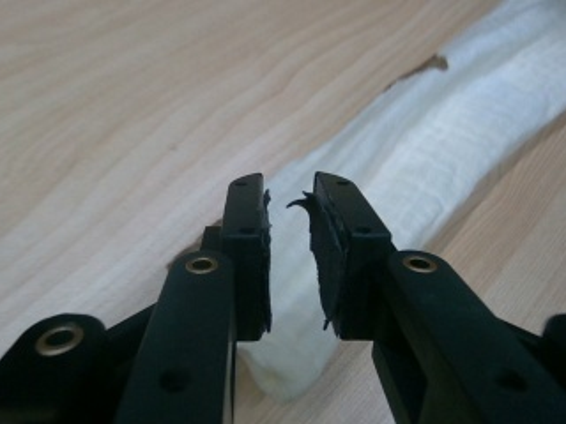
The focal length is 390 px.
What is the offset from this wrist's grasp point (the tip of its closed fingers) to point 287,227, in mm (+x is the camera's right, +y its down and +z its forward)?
(-2, 5, 65)

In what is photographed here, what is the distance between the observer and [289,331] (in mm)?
154

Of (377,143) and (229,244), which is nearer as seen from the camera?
(229,244)

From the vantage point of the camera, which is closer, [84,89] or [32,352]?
[32,352]

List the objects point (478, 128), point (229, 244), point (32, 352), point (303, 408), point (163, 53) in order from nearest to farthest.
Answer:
point (32, 352)
point (229, 244)
point (303, 408)
point (478, 128)
point (163, 53)

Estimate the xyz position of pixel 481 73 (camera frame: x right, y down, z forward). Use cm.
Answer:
(11.0, -7.7, 21.8)

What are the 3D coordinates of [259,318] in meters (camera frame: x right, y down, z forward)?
(-0.005, 0.024, 0.085)

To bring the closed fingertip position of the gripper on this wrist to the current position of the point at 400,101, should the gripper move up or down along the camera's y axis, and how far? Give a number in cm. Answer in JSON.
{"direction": "up", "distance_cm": 5.7}

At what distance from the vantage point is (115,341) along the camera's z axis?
6.4 centimetres

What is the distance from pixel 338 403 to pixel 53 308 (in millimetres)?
117

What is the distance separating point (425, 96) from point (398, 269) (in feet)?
0.497

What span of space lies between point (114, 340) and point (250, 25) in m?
0.235

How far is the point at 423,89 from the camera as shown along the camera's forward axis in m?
0.200

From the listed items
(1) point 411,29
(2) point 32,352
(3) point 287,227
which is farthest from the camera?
(1) point 411,29

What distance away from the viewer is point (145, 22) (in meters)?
0.239

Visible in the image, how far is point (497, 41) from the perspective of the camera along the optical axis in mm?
228

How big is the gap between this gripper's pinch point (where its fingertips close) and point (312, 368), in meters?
0.069

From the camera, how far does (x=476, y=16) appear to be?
0.931ft

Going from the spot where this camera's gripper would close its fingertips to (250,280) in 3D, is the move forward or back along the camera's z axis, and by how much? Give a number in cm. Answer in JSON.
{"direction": "back", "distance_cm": 2.9}

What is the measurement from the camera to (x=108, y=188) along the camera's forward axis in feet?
0.583

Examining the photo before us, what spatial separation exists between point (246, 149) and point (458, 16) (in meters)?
0.199

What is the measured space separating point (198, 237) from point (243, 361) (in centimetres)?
5.7

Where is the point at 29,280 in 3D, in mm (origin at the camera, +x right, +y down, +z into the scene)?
(-105, 28, 152)

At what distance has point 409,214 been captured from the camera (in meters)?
0.171

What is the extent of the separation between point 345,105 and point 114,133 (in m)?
0.128

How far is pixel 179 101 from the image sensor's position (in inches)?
8.24

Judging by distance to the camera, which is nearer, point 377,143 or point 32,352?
point 32,352
